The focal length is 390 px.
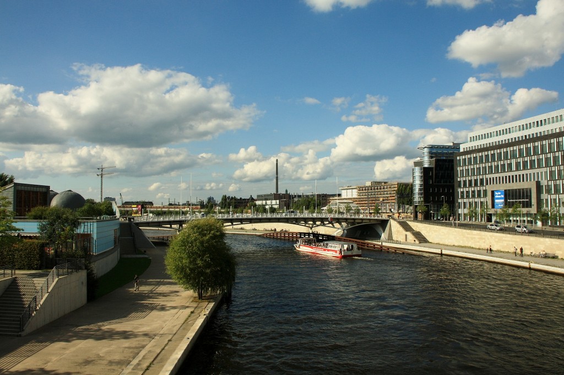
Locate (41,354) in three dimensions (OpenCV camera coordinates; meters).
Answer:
(-12.68, 8.81, 20.72)

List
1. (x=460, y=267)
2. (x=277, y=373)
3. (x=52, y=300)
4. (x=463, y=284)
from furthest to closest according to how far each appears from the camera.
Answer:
(x=460, y=267) → (x=463, y=284) → (x=52, y=300) → (x=277, y=373)

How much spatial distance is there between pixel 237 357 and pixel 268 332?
491 cm

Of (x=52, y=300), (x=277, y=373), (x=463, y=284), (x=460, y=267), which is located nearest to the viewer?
(x=277, y=373)

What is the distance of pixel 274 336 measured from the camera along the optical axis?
93.7 feet

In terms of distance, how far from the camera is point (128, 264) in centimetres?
5366

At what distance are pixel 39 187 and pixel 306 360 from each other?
63751mm

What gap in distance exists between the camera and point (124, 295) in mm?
35406

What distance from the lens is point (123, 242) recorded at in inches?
2781

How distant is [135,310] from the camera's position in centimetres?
3012

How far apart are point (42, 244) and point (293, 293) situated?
24386 millimetres

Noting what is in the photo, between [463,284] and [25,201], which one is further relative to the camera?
[25,201]

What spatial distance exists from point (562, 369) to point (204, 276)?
84.6ft

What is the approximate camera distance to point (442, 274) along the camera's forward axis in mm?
52188

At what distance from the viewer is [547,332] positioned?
29.1 meters

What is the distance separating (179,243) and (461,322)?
24736mm

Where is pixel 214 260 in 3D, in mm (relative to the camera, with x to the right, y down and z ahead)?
(-5983, 6423, 34844)

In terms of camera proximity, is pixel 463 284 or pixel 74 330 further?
pixel 463 284

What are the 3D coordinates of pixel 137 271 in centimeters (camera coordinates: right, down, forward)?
(-1775, 1035, 4844)

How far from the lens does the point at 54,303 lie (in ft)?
88.4

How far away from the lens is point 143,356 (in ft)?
67.8

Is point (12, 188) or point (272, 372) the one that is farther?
point (12, 188)

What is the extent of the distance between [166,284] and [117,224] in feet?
66.8
